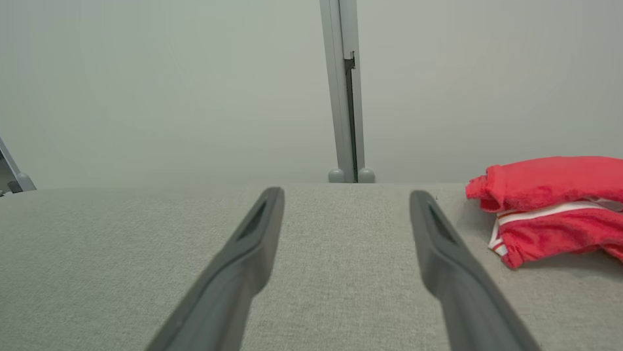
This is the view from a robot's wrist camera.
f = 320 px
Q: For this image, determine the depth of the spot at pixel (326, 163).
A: ~75.9 cm
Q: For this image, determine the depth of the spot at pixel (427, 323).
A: ~22.8 cm
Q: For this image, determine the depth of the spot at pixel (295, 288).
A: ~27.9 cm
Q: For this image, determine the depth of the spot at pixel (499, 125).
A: ~61.4 cm
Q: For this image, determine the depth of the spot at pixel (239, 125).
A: ~77.0 cm
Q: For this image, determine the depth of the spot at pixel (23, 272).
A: ~36.1 cm
